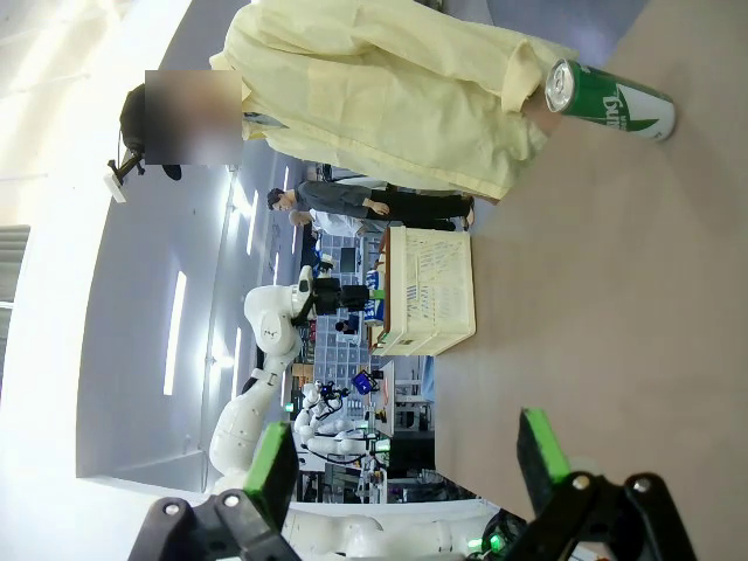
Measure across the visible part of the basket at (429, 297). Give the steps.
True span ≈ 19.4 cm
Edges: (389, 290), (473, 298)
Span in the image = √((473 − 389)² + (298 − 290)²) = 84 px
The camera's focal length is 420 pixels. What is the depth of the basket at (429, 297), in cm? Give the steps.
Depth = focal length × true span / span in the image = 420 × 19.4 / 84 = 97.0 cm
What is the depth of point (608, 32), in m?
1.487
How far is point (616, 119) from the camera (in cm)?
32.1
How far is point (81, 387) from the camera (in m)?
1.996
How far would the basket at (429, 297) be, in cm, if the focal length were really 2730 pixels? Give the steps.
Depth = focal length × true span / span in the image = 2730 × 19.4 / 84 = 630.5 cm
